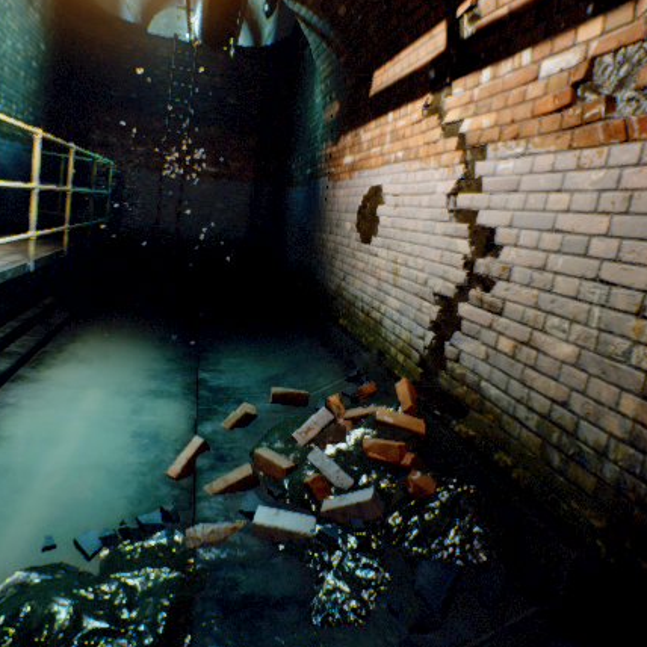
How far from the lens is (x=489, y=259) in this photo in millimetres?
2768

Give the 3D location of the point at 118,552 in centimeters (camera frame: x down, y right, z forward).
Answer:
(114, -104, 245)

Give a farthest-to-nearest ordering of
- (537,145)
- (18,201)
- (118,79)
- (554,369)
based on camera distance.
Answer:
(118,79), (18,201), (537,145), (554,369)

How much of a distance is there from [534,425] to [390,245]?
7.12 ft

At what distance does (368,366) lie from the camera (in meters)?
4.14

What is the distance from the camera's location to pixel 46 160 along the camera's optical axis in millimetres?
8718

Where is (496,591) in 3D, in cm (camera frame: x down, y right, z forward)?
(107, 69, 206)

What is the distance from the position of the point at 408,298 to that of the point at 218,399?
1.86 meters

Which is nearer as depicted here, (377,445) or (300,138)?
(377,445)

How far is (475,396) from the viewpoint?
9.18ft

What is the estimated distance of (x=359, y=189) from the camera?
5065 mm

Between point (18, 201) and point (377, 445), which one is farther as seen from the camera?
point (18, 201)

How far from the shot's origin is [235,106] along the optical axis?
400 inches

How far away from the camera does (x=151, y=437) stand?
3.68 meters

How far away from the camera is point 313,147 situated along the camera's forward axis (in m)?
7.47

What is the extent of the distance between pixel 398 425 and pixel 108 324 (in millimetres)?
4732

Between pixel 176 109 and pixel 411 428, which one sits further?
pixel 176 109

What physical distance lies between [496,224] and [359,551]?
1.80 metres

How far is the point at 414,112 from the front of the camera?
374 centimetres

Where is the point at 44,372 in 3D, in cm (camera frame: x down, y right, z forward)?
(46, -266, 449)

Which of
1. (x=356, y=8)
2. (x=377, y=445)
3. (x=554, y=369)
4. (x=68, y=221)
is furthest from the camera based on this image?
(x=68, y=221)

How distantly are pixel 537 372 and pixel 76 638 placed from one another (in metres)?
2.26

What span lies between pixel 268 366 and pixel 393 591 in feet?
10.2
